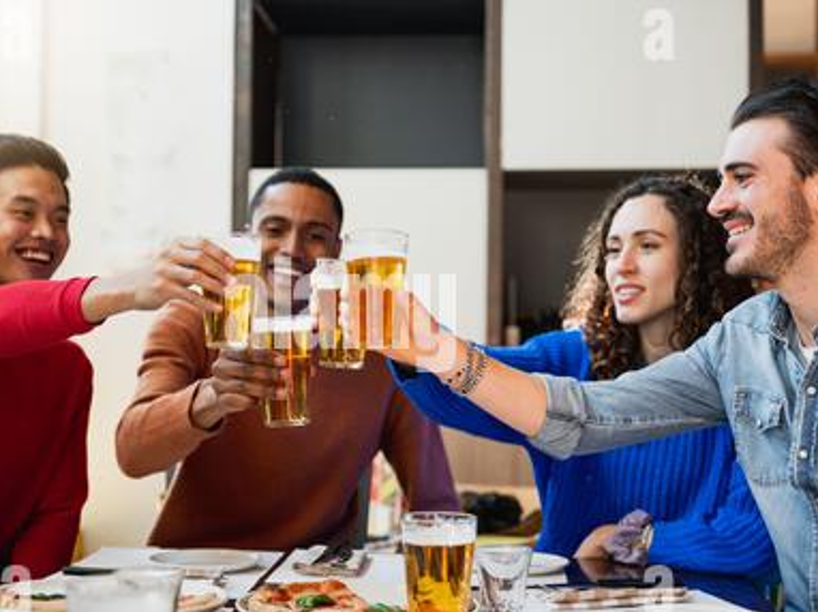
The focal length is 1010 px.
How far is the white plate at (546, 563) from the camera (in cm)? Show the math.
Endpoints: (529, 560), (568, 564)
Real size: about 4.5 cm
Apparent size = sqrt((568 - 529)^2 + (564 - 560)^2) = 39 px
Distance from the camera = focal length * real size / apparent size = 1010 * 4.5 / 39 = 116.5 cm
